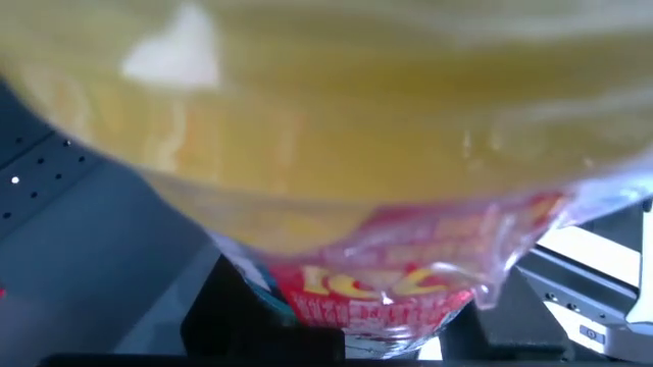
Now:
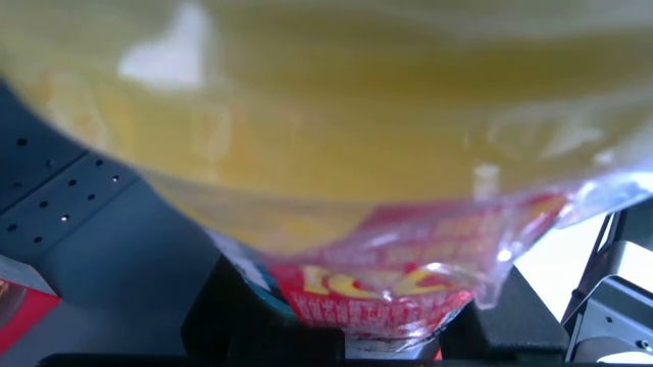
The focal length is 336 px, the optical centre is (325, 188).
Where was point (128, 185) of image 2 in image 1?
[94, 166]
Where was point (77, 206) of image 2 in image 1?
[44, 185]
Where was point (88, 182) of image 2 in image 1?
[55, 162]
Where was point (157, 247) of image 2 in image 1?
[123, 219]
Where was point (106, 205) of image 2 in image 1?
[73, 185]
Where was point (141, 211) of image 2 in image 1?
[107, 189]
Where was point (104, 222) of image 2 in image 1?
[72, 200]
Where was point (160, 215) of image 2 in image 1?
[125, 192]
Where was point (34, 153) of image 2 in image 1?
out of view
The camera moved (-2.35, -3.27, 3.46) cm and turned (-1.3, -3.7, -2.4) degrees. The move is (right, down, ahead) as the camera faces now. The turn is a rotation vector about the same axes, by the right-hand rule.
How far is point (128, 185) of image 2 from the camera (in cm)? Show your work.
Match in image 1: (94, 166)
Lens distortion: small
Without the rotation = (94, 166) rotated by (1.3, 3.7, 2.4) degrees = (125, 151)
Disparity in y = 151 − 185 = -34 px
Pixels from centre = 151 − 188 = -37 px
Depth = (focal length × move down − pixels from centre × move ahead) / disparity = (336 × (-3.27) − (-37) × 3.46) / (-34) = (-1098.72 − (-128.02)) / (-34) = -970.7 / (-34) = 28.6 cm
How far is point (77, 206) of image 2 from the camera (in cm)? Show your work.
Match in image 1: (44, 185)
Lens distortion: small
Without the rotation = (44, 185) rotated by (1.3, 3.7, 2.4) degrees = (79, 167)
Disparity in y = 167 − 206 = -39 px
Pixels from centre = 167 − 188 = -21 px
Depth = (focal length × move down − pixels from centre × move ahead) / disparity = (336 × (-3.27) − (-21) × 3.46) / (-39) = (-1098.72 − (-72.66)) / (-39) = -1026.06 / (-39) = 26.3 cm
